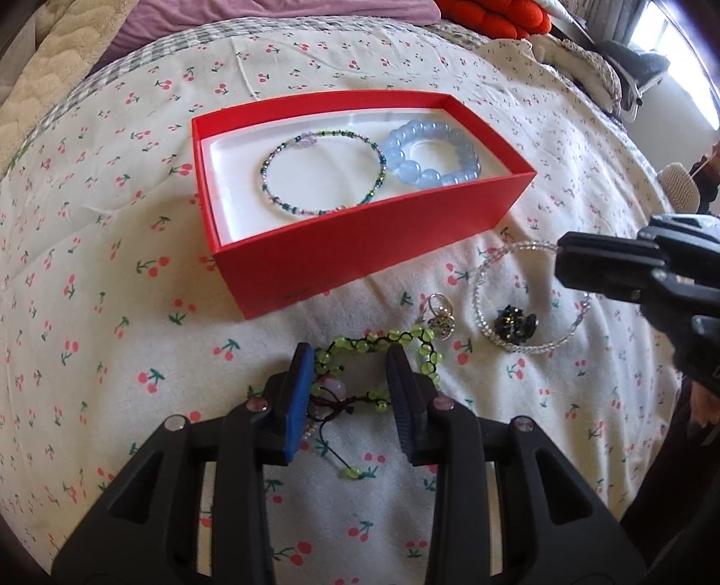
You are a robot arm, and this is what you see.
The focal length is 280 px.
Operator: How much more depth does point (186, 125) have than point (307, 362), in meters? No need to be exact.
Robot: approx. 0.07m
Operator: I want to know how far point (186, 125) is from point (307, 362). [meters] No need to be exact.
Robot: approx. 0.22m
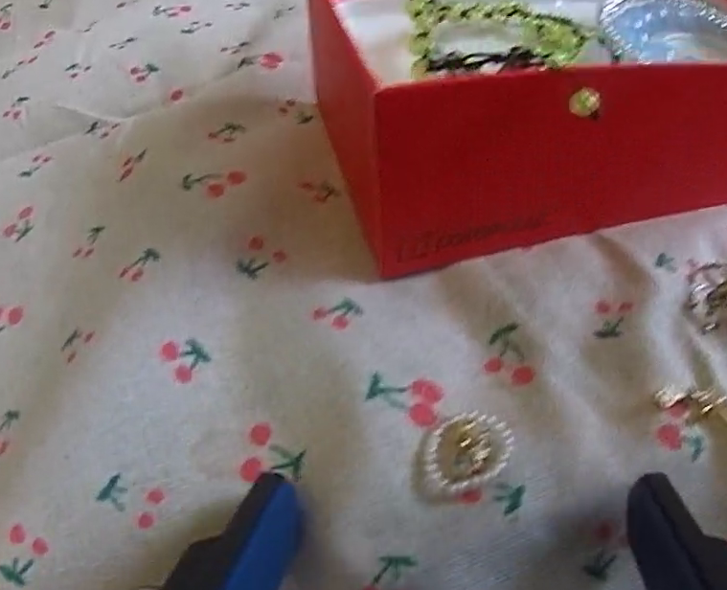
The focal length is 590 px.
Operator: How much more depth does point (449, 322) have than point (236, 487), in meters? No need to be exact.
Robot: approx. 0.03m
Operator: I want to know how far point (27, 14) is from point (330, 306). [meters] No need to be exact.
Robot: approx. 0.27m
